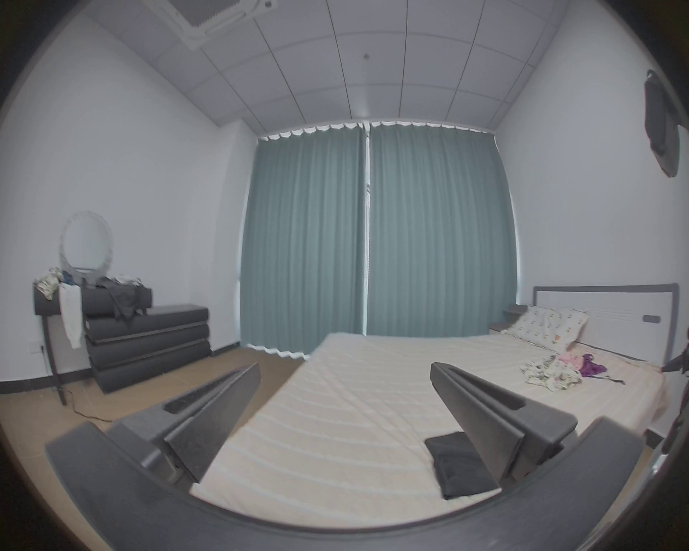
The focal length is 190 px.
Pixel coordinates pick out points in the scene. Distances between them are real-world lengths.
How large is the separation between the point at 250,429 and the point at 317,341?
1603 millimetres

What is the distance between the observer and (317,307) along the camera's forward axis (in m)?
2.000

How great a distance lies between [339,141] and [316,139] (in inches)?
12.55

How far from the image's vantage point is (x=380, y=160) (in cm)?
196.1

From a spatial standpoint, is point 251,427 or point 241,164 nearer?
point 251,427

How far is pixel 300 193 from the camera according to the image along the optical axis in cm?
209.6

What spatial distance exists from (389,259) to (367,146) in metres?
1.434

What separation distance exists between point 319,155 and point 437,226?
166.0 centimetres

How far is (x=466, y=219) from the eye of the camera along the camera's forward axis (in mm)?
1784

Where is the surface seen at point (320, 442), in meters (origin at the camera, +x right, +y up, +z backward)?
(-0.066, -0.464, -0.409)

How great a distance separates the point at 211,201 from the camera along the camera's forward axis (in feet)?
5.785

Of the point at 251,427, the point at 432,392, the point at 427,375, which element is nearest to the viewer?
the point at 251,427

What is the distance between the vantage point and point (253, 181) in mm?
2206

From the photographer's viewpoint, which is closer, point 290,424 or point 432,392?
point 290,424

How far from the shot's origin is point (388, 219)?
1.922 metres

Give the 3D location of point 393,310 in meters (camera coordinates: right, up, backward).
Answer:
(0.511, -0.360, -1.870)

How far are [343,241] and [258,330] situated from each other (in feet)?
4.811

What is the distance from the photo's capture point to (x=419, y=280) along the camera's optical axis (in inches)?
72.71

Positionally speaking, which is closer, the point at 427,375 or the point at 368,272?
the point at 427,375

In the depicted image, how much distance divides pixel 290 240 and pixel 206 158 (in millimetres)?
1623

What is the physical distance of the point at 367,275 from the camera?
6.326 feet

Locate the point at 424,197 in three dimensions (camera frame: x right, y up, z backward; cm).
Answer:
(89.2, 86.5, -186.9)

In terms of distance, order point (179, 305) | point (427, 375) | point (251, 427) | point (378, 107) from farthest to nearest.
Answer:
point (378, 107)
point (179, 305)
point (427, 375)
point (251, 427)
